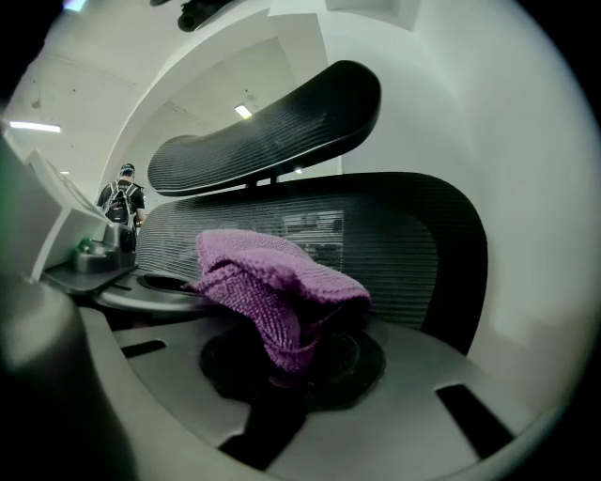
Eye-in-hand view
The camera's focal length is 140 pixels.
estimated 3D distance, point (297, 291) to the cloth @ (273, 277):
1.5 cm
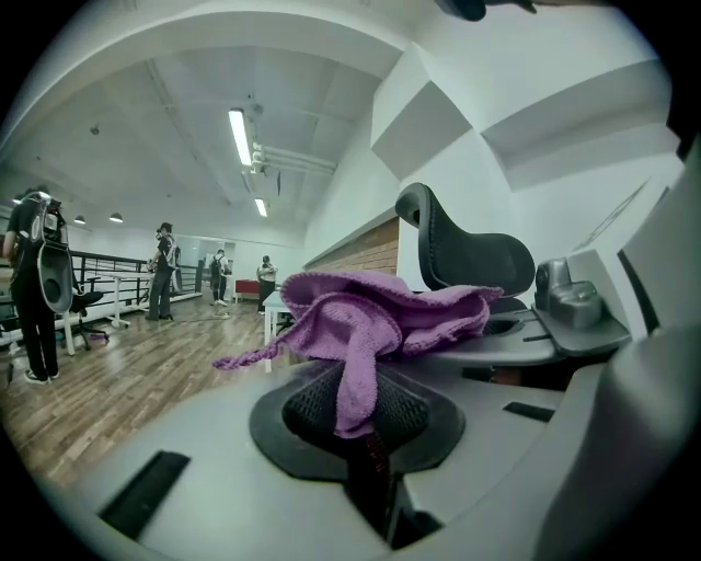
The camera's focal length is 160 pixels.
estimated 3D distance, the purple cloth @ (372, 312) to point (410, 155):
74.9 cm
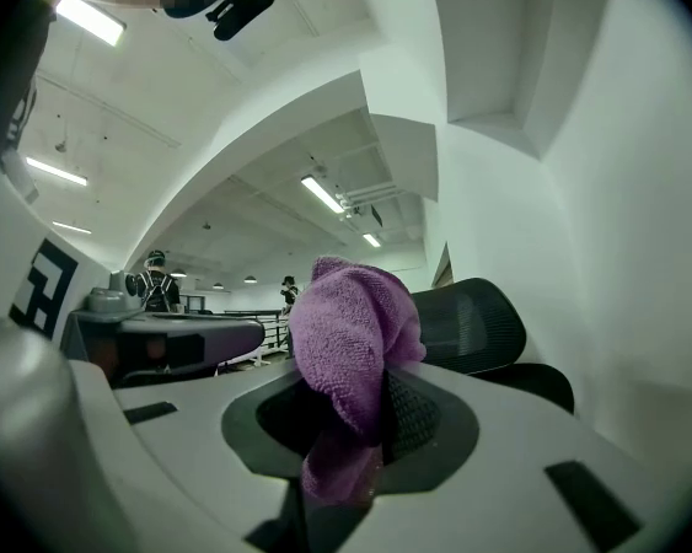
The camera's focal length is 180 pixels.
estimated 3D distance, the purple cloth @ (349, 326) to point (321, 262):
4.7 cm
